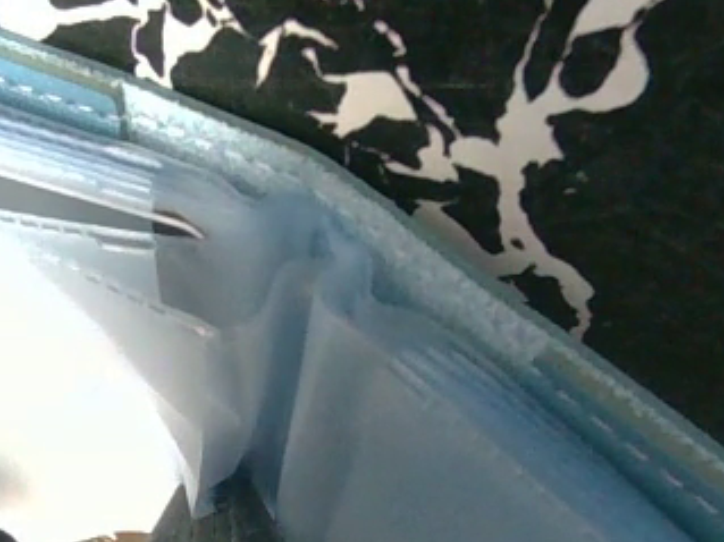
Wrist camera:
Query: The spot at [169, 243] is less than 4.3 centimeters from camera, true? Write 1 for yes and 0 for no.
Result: 0
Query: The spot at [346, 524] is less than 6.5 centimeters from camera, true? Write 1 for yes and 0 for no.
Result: 0
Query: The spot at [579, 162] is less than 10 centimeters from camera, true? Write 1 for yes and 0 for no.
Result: 1
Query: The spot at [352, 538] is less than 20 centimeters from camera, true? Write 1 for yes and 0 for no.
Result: 1
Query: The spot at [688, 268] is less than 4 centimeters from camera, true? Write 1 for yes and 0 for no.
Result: 0
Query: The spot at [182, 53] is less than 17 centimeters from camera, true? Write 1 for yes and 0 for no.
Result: 1
